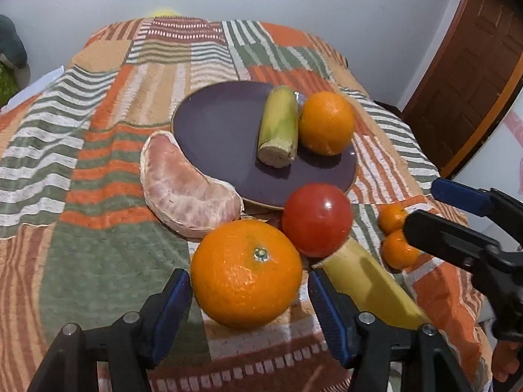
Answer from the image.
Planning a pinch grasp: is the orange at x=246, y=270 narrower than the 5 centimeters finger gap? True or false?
False.
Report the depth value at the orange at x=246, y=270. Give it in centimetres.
About 10.7 centimeters.
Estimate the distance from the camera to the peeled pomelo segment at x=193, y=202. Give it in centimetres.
About 14.6 centimeters.
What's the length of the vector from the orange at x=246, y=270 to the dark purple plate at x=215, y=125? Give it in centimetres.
About 16.6 centimeters.
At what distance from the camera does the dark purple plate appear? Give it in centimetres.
About 21.9 centimeters.
